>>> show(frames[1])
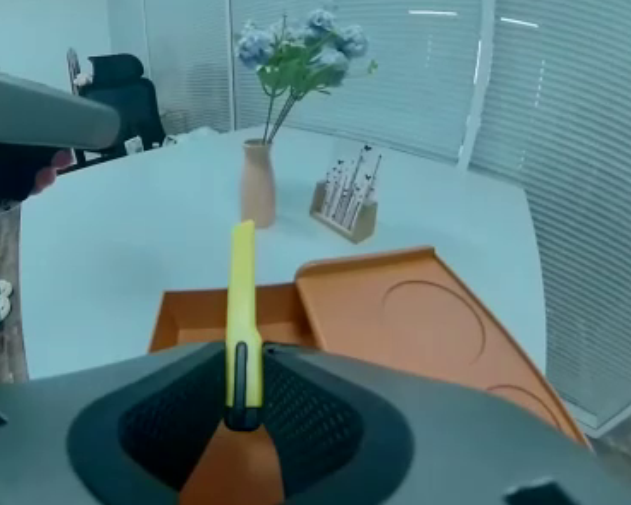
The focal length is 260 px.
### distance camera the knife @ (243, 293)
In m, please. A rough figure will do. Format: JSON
{"answer_m": 0.12}

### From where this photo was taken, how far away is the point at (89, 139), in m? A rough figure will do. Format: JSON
{"answer_m": 0.09}

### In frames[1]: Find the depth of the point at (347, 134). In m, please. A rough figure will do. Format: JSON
{"answer_m": 0.94}

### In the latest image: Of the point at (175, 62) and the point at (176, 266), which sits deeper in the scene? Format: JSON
{"answer": "point at (175, 62)"}

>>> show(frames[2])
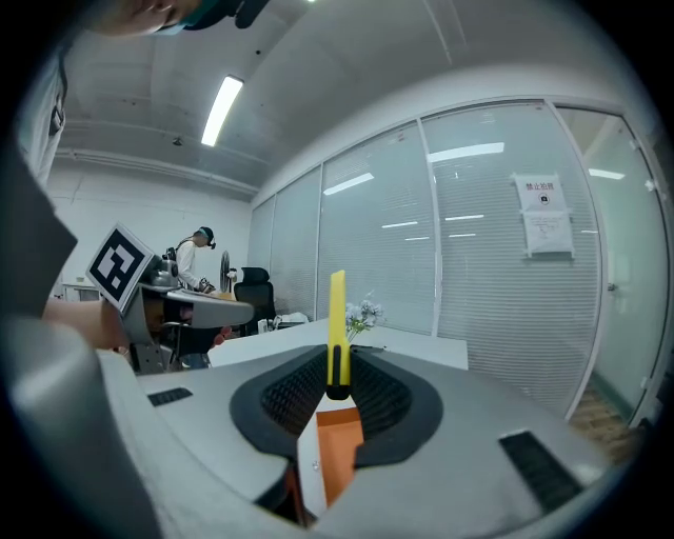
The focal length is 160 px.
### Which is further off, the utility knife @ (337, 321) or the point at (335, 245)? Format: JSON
{"answer": "point at (335, 245)"}

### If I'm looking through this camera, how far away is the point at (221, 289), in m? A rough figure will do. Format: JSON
{"answer_m": 2.56}

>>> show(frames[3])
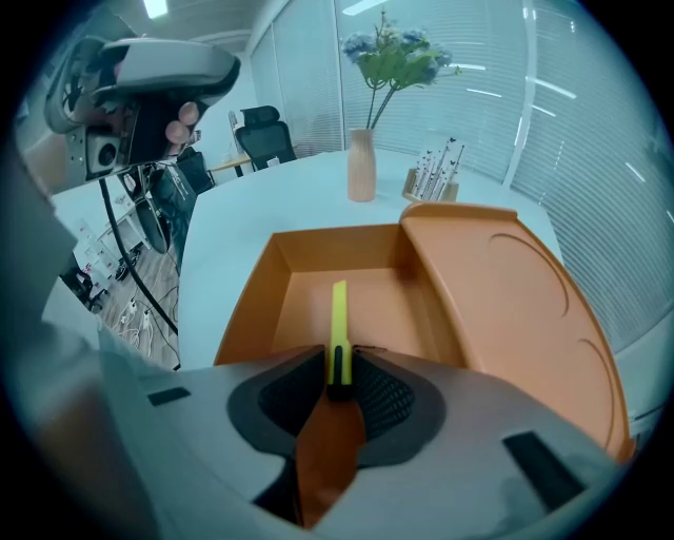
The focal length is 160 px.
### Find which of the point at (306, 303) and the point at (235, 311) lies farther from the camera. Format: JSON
{"answer": "point at (306, 303)"}

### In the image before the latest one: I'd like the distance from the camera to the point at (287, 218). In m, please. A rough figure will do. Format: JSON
{"answer_m": 2.11}

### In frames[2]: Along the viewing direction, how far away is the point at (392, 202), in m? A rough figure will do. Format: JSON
{"answer_m": 1.12}

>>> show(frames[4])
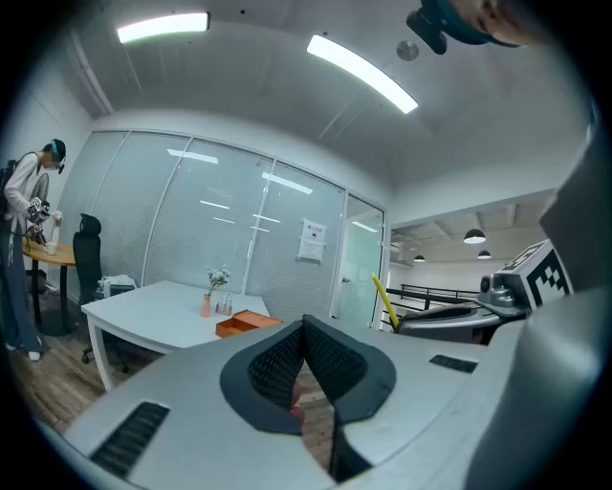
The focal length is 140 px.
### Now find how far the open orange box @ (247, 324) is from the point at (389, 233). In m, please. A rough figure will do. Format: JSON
{"answer_m": 2.61}

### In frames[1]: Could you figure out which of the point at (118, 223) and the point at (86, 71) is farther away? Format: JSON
{"answer": "point at (86, 71)"}

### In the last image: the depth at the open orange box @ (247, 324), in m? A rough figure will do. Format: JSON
{"answer_m": 0.67}

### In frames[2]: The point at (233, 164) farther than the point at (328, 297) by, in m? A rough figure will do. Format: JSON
{"answer_m": 1.14}

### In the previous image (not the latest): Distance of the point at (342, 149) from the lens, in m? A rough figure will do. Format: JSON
{"answer_m": 1.11}

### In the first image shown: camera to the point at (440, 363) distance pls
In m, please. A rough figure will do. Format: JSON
{"answer_m": 0.18}

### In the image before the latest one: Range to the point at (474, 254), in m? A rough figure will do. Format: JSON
{"answer_m": 0.09}

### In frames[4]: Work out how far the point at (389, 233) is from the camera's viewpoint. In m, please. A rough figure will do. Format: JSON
{"answer_m": 2.42}

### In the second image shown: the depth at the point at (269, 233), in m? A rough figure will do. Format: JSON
{"answer_m": 2.49}

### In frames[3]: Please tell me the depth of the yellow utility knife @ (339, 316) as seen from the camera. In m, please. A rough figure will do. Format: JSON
{"answer_m": 0.13}

